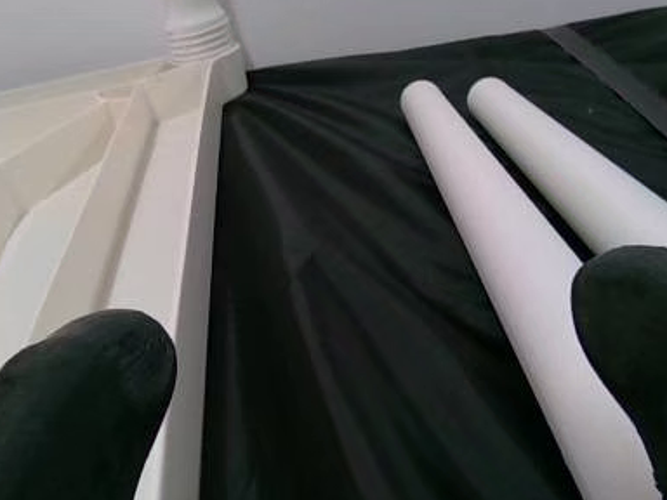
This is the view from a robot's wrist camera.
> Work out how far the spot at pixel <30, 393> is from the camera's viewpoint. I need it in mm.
Roughly 72 mm.
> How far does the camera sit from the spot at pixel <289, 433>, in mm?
Roughly 232 mm.
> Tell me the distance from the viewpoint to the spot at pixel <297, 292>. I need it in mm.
Roughly 311 mm.
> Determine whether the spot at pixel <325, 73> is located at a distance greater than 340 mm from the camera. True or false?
True.
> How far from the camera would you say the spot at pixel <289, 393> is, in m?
Roughly 0.250 m.
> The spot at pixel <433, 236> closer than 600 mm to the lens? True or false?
True.
